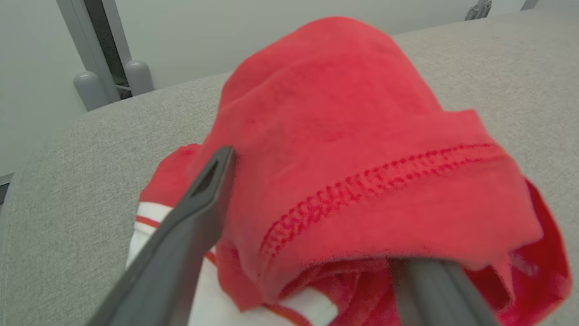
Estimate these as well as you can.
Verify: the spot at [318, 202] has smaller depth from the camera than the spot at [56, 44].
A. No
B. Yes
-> B. Yes
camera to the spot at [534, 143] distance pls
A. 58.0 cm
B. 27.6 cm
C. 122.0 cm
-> B. 27.6 cm
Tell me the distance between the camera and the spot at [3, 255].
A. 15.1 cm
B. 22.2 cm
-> B. 22.2 cm
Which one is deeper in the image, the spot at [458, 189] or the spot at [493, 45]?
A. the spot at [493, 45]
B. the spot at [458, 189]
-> A. the spot at [493, 45]
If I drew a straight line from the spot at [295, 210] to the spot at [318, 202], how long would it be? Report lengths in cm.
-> 0.6 cm
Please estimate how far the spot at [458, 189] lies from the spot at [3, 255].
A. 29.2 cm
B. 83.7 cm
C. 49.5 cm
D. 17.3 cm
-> A. 29.2 cm
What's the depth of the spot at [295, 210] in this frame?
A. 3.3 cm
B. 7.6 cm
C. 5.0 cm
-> B. 7.6 cm
